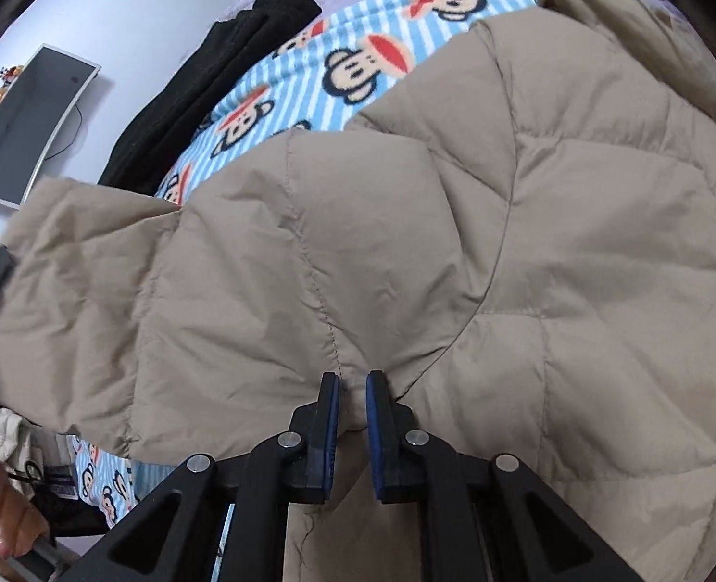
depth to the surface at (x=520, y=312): 93 millimetres
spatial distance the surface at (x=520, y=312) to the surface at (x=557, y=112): 92 millimetres
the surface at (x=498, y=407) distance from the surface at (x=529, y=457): 23 millimetres
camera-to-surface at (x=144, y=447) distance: 132 millimetres
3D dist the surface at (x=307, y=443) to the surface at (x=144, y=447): 143 millimetres
